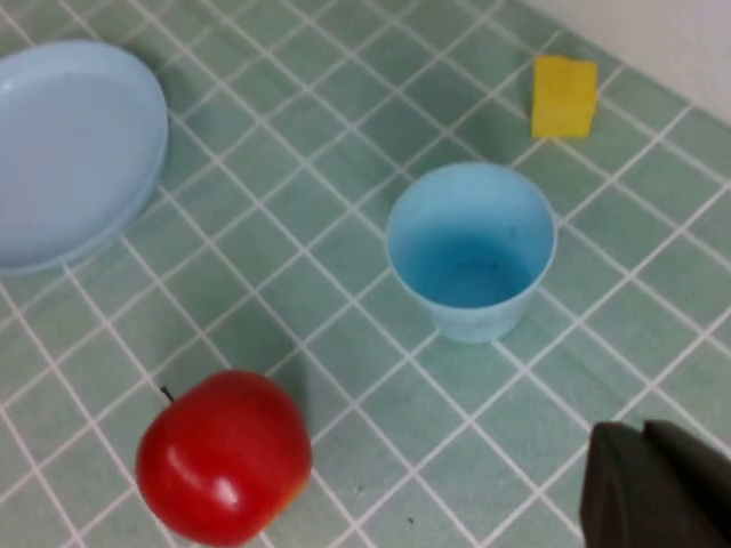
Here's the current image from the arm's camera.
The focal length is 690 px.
point column 310, row 377 depth from viewpoint = 39.7 cm
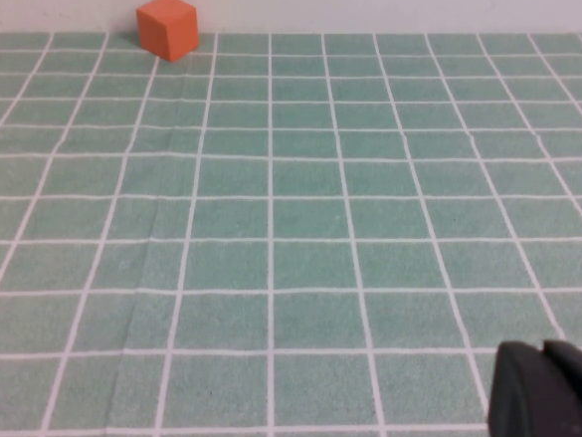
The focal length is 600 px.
point column 211, row 74 depth from viewpoint = 50.4 cm
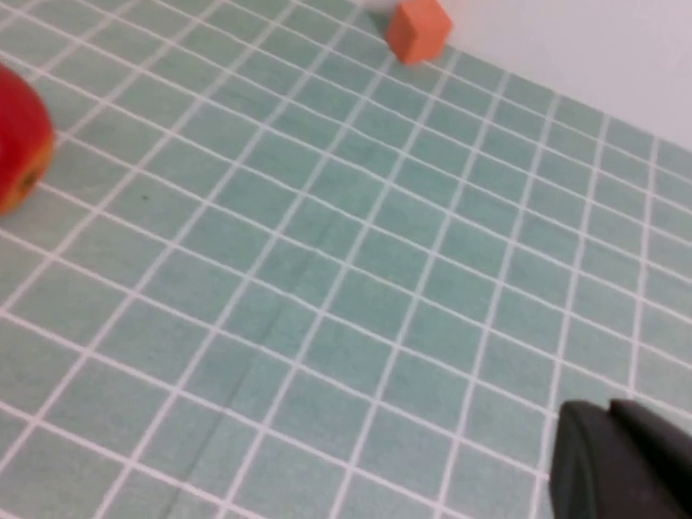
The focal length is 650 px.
point column 424, row 187 depth from viewpoint = 46.6 cm
